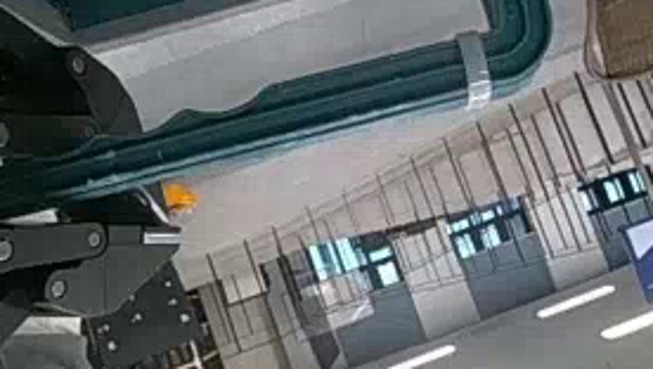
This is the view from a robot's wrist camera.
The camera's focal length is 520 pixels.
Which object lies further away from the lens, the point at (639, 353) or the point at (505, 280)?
The point at (505, 280).
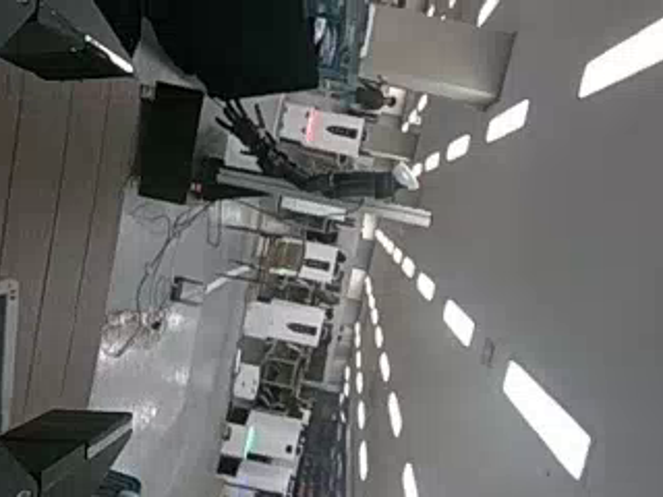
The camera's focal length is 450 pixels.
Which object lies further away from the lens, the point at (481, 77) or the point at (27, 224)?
The point at (481, 77).
